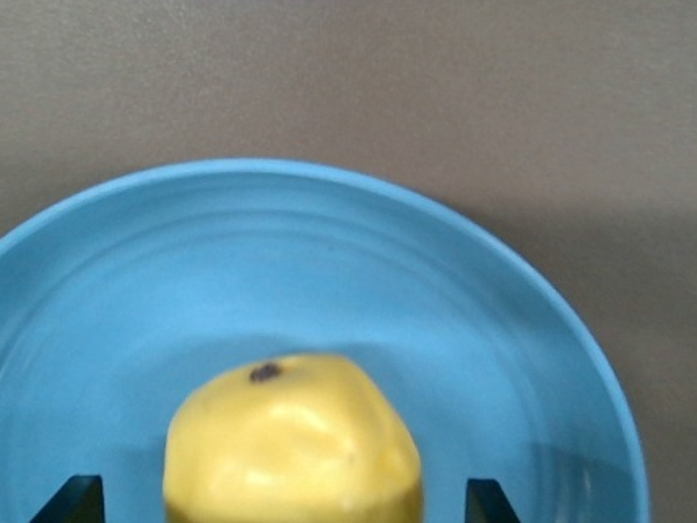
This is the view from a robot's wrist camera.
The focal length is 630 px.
the potato at (293, 499)–the point at (546, 124) distance - 110 millimeters
nearer of the point at (530, 406) and the potato at (293, 499) - the potato at (293, 499)
distance between the point at (190, 359) and the point at (506, 276) - 85 millimeters
